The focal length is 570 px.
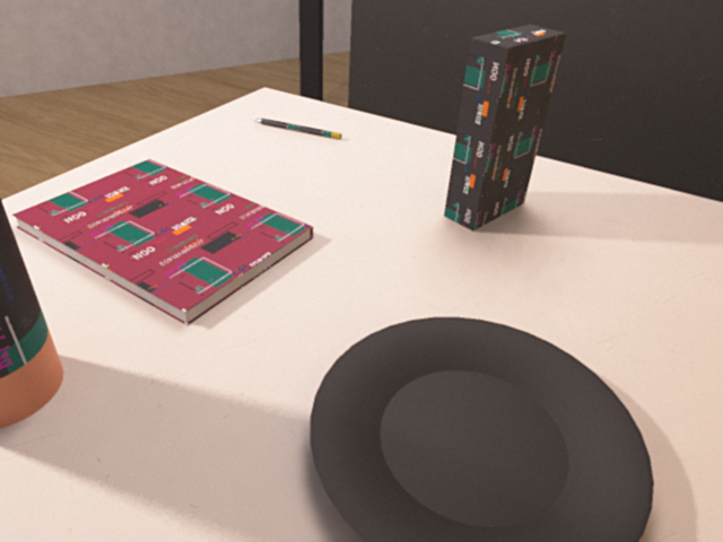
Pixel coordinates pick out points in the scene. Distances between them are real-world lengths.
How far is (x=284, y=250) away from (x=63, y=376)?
21.1 centimetres

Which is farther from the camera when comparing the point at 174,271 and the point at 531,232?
the point at 531,232

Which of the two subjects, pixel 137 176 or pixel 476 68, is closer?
pixel 476 68

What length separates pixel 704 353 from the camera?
45.4 cm

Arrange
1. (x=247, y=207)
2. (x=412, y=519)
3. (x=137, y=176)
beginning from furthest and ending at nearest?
1. (x=137, y=176)
2. (x=247, y=207)
3. (x=412, y=519)

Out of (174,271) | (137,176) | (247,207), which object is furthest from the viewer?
(137,176)

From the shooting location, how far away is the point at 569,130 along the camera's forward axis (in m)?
1.00

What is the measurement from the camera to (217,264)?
0.49 meters

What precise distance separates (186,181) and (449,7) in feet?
2.06

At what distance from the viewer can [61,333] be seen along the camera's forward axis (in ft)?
1.43

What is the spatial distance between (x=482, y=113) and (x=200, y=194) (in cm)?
29.5

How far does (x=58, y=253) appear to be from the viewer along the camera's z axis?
0.52 m

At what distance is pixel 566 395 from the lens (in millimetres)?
397

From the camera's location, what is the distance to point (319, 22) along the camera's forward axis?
257.6 cm

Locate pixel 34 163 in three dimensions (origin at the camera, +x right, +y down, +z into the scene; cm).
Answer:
(-133.6, -44.1, 232.4)

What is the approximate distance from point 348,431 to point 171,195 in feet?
1.13

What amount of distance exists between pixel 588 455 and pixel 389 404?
0.428 ft

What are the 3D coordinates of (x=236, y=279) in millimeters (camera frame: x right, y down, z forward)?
(-107, 7, 486)

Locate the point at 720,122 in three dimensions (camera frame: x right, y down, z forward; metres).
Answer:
(0.555, -0.230, 0.881)

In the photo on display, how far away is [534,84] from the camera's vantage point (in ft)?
1.76

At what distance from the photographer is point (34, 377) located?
36.6 cm

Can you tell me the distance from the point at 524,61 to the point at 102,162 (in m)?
0.49

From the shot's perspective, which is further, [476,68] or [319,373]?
[476,68]
